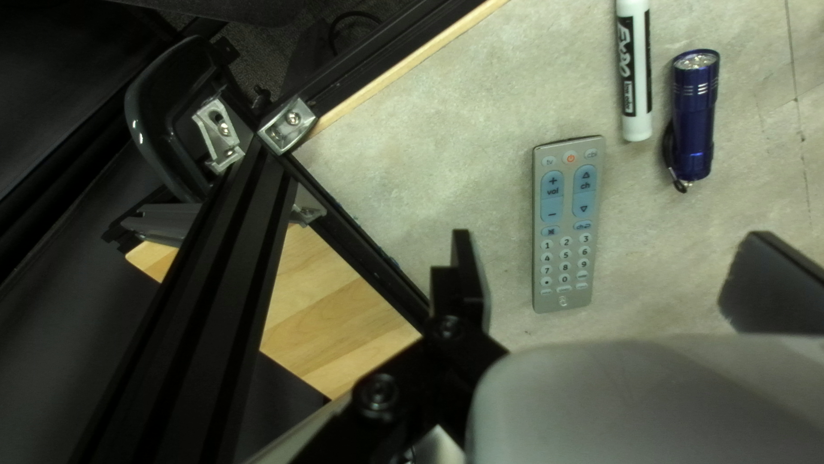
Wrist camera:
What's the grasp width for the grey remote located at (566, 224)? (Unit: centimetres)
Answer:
Approximately 4.9 cm.
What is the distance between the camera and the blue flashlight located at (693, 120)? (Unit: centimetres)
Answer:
Roughly 29.7 cm.
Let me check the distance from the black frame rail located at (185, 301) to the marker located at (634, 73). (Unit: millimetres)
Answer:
Looks like 272 mm.
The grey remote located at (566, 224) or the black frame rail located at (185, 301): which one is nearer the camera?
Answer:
The black frame rail is the nearer one.
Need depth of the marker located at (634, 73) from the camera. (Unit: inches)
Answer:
Maybe 10.9 in.
